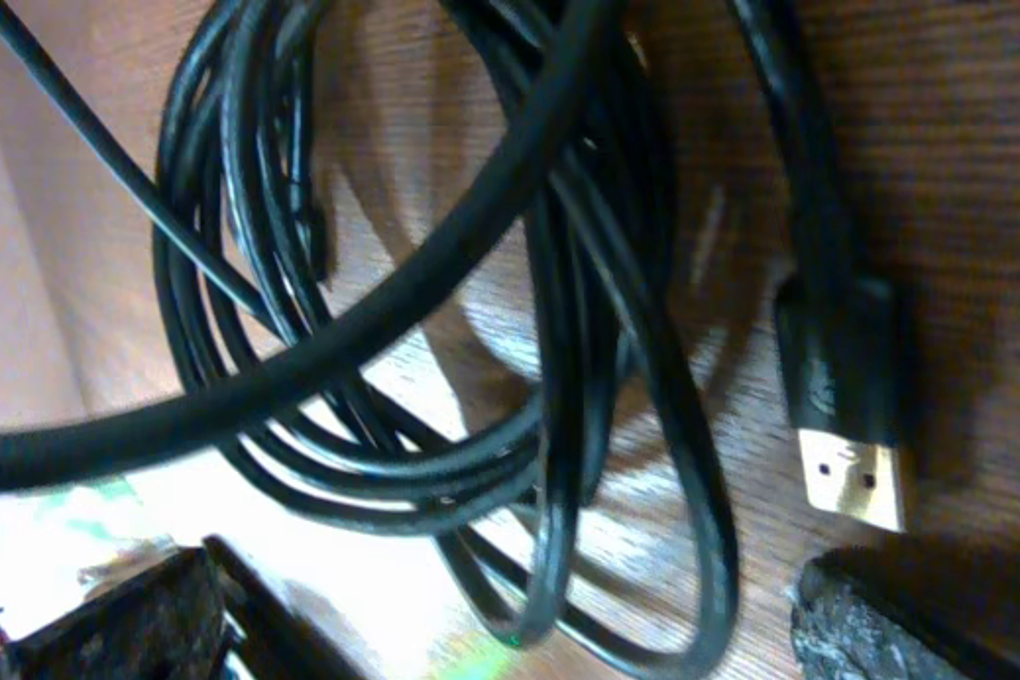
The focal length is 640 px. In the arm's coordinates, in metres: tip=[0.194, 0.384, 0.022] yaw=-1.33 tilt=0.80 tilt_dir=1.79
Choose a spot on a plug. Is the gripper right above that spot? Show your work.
Plug: at (842, 331)
Going straight down, the gripper lands at: (652, 489)
Error right in the image ≈ 0.029 m
Error up in the image ≈ 0.042 m
Image right, in the arm's axes = (cos(yaw), sin(yaw)) = (cos(-1.33), sin(-1.33)) = (0.238, -0.971)
Image up, in the arm's axes = (-sin(yaw), cos(yaw)) = (0.971, 0.238)
Move = error right × image right + error up × image up = 0.029 × (0.238, -0.971) + 0.042 × (0.971, 0.238) = (0.048, -0.018) m
New position = tip + move = (0.194, 0.384) + (0.048, -0.018) = (0.242, 0.366) m
Length of the move = √(0.048² + (-0.018)²) = 0.051 m
Lined up (within 0.02 m)? 0.051 ≥ 0.02, so no
